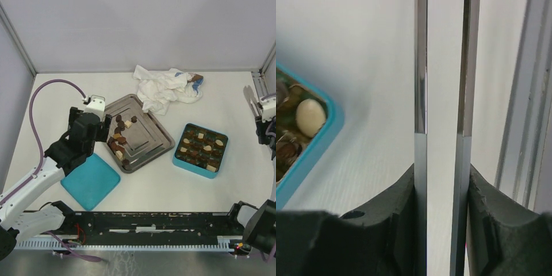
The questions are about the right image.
From the tips of the fingers, how far forward along the approach axis is the metal frame rail located at (523, 115)?
(A) 3 in
(B) 7 in
(C) 13 in
(D) 26 in
Answer: (B) 7 in
Does the metal frame rail located at (523, 115) lie left or right of the jaws?
(A) left
(B) right
Answer: (B) right
